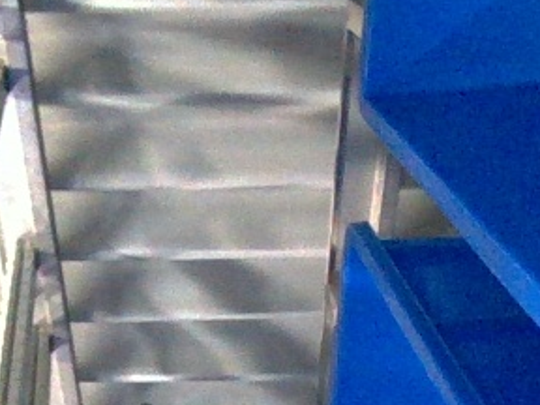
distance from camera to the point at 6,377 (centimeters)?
96.1 centimeters.
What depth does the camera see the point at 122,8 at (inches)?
45.4 inches.
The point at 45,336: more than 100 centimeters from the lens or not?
Yes.
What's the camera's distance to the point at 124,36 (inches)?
46.0 inches.
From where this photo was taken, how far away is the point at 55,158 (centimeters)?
122.9 centimeters.
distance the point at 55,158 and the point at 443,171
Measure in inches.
35.3 inches.
